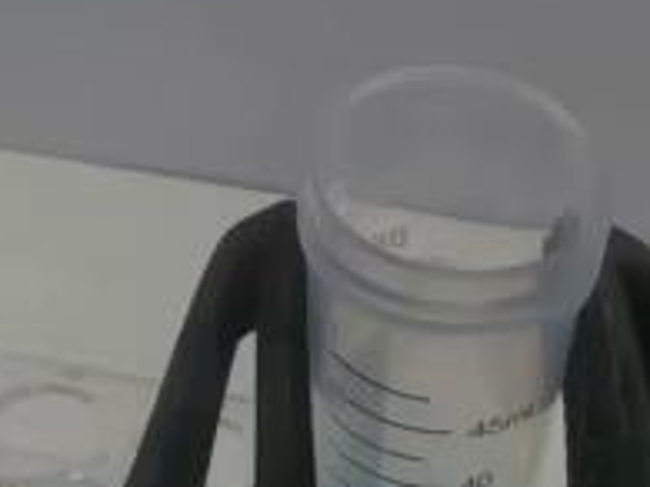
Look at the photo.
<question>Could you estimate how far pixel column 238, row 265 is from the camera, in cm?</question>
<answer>~11.7 cm</answer>
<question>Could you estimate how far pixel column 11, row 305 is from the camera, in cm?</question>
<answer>~39.5 cm</answer>
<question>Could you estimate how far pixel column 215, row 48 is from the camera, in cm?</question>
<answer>~41.6 cm</answer>
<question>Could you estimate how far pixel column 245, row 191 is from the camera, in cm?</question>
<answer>~44.8 cm</answer>
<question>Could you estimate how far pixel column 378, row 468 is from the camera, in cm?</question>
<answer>~11.8 cm</answer>
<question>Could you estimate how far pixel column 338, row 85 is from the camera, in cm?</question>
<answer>~41.2 cm</answer>
